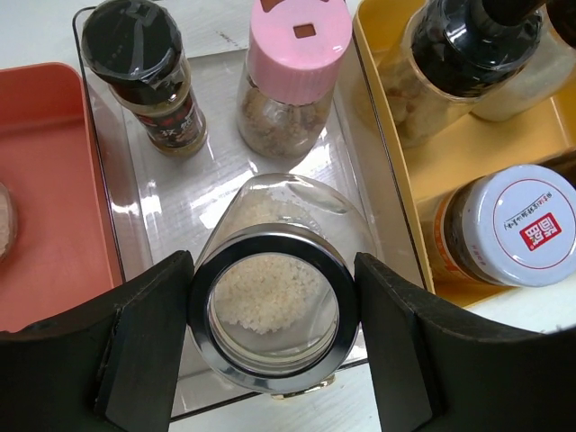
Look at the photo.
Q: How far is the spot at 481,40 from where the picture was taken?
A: 15.6cm.
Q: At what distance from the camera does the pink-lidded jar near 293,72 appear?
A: 15.1cm.
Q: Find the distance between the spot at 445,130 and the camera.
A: 27.1cm.
